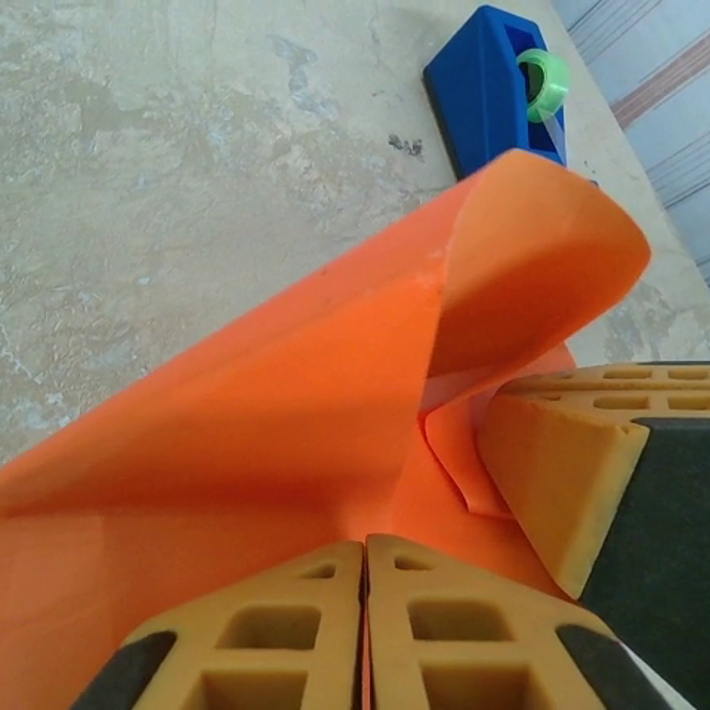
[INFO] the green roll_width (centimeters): 2.8
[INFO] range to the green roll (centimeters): 37.2
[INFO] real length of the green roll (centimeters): 4.4
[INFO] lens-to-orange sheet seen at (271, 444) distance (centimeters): 7.3
